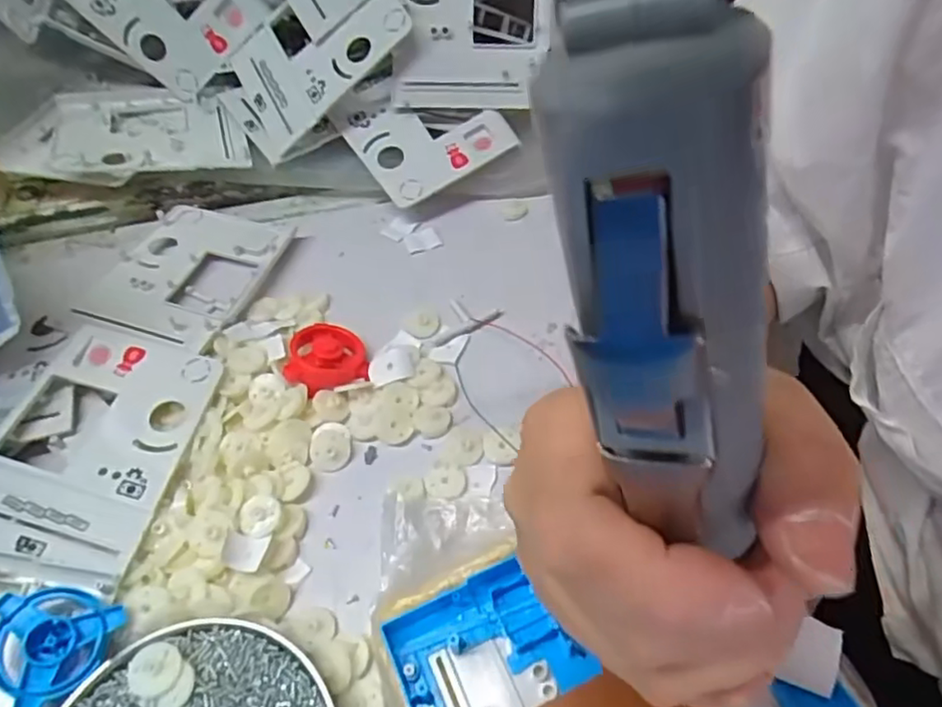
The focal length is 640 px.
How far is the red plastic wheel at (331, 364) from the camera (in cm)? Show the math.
Endpoints: (283, 365), (369, 365)
Real size ≈ 5.6 cm
Apparent size = 369 - 283 = 86 px
Depth = focal length * real size / apparent size = 640 * 5.6 / 86 = 41.7 cm
